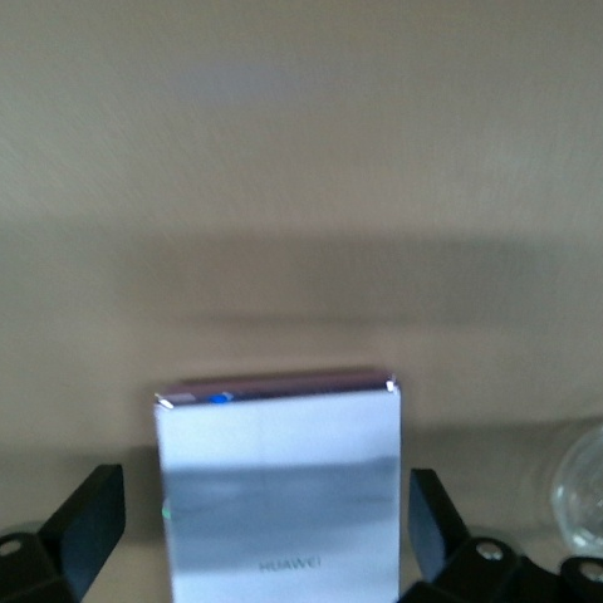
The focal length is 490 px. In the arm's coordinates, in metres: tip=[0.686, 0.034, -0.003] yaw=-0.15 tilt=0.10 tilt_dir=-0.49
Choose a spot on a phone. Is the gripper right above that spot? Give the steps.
Phone: pixel (277, 491)
Spot straight below the gripper: (271, 480)
Offset right in the image: about 0.001 m
Offset up in the image: about 0.000 m
Image right, in the arm's axes = (cos(yaw), sin(yaw)) = (cos(-0.15), sin(-0.15)) = (0.989, -0.149)
Image up, in the arm's axes = (-sin(yaw), cos(yaw)) = (0.149, 0.989)
Move = offset right * image right + offset up * image up = 0.001 * (0.989, -0.149) + 0.000 * (0.149, 0.989) = (0.001, 0.000) m
New position = tip + move = (0.686, 0.034) + (0.001, 0.000) = (0.687, 0.034) m
Length of the move = sqrt(0.001^2 + 0.000^2) = 0.001 m
Lined up (within 0.02 m)? 0.001 < 0.02, so yes
